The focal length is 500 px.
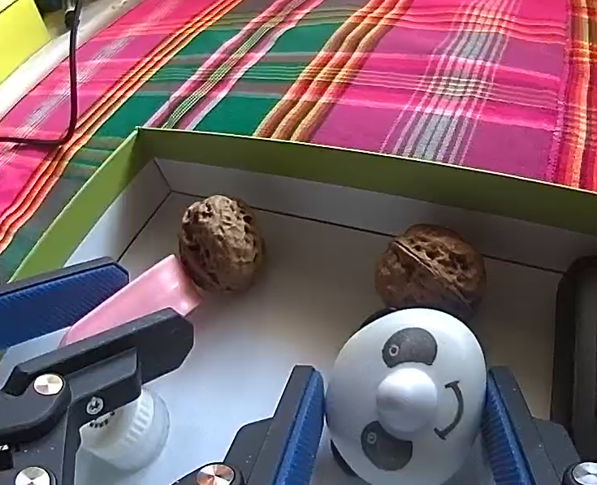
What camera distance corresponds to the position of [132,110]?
10.77 inches

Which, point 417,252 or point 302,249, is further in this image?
point 302,249

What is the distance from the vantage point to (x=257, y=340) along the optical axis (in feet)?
0.497

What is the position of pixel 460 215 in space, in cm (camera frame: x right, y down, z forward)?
(4.6, -0.8, 13.7)

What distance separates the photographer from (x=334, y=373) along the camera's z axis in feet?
0.393

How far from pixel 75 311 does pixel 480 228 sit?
0.127 meters

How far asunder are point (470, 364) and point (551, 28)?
0.699 ft

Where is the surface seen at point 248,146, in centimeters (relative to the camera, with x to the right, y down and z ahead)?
(-1.7, -3.1, 16.3)

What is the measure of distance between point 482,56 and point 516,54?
1.7 cm

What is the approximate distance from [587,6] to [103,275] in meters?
0.289

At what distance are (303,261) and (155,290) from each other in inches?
1.94

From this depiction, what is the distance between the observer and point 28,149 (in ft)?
0.958

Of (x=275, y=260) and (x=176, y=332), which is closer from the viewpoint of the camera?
(x=176, y=332)

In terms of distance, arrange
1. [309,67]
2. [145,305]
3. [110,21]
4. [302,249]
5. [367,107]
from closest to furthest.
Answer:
1. [145,305]
2. [302,249]
3. [367,107]
4. [309,67]
5. [110,21]

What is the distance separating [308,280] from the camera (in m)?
0.160

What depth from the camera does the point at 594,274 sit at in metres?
0.111

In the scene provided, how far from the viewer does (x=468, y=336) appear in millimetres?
110

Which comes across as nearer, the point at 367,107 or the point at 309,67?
the point at 367,107

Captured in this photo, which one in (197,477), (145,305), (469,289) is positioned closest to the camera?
(197,477)

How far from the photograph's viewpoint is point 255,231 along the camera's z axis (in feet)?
0.512

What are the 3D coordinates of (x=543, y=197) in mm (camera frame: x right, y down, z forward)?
(63, -12, 118)

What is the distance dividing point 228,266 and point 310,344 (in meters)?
0.034

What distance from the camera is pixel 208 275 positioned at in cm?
15.3
